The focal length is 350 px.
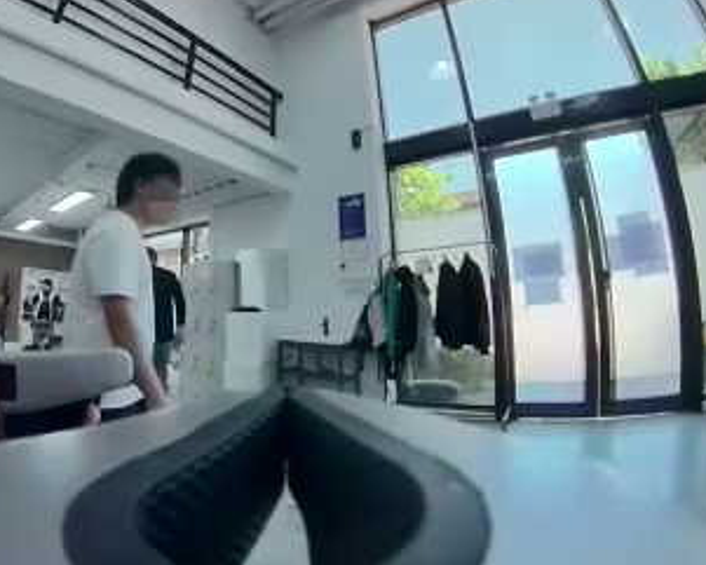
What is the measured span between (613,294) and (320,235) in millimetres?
2633

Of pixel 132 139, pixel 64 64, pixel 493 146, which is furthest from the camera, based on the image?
pixel 493 146

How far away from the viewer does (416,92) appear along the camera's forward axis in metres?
3.375

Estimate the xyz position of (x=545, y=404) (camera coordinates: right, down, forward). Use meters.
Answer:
(1.608, 1.047, 2.883)

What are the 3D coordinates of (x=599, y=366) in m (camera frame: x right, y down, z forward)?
(2.002, 0.739, 2.718)

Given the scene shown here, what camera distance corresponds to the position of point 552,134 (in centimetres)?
282.1

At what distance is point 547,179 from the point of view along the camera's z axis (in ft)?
9.458

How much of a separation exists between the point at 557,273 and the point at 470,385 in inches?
47.69

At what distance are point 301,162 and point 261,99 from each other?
90.0 cm

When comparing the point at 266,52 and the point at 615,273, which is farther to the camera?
the point at 266,52

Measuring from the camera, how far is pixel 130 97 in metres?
2.005

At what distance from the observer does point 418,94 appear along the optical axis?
3.369m

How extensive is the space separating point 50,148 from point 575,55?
5136 millimetres

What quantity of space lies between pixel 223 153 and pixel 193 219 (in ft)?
6.143

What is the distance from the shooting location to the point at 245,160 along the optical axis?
3.045 metres

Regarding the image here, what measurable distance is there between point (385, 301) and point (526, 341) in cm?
125.0

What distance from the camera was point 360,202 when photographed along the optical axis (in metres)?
3.298

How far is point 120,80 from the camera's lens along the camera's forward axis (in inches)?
73.90

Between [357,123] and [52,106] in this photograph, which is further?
[357,123]

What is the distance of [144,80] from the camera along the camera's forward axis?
6.690ft

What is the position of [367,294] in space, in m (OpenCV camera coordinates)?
(0.128, 0.108, 3.253)

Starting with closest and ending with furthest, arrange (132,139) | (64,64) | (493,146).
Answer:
(64,64), (132,139), (493,146)

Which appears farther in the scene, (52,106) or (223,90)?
(223,90)
